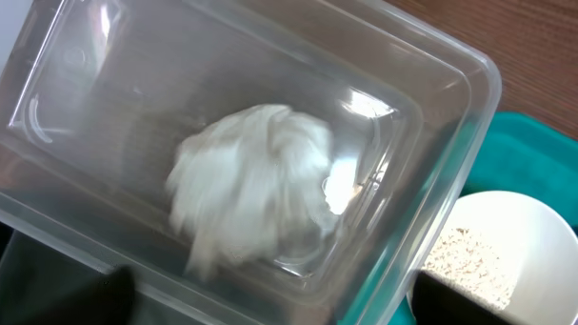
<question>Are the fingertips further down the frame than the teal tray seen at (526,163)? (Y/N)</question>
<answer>Y.</answer>
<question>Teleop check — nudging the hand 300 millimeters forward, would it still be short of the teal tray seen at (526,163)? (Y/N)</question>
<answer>N.</answer>
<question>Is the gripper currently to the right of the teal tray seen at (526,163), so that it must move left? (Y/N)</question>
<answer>N.</answer>
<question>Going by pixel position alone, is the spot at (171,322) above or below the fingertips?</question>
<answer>Below.</answer>
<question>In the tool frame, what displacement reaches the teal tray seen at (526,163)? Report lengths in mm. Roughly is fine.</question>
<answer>Right: 206 millimeters; down: 31 millimeters; forward: 157 millimeters.</answer>
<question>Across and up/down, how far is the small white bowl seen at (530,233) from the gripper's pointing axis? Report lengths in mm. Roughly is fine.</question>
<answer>Right: 189 millimeters; down: 67 millimeters.</answer>
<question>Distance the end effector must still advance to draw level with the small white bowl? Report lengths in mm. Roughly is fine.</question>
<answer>~112 millimeters.</answer>
